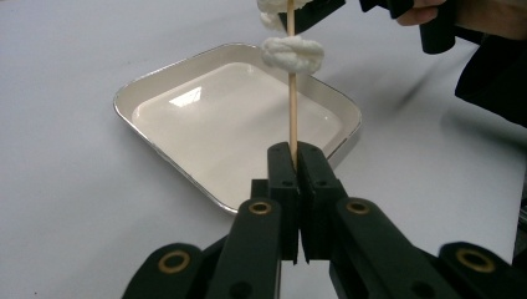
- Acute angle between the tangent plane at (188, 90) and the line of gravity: 89°
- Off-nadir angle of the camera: 43°
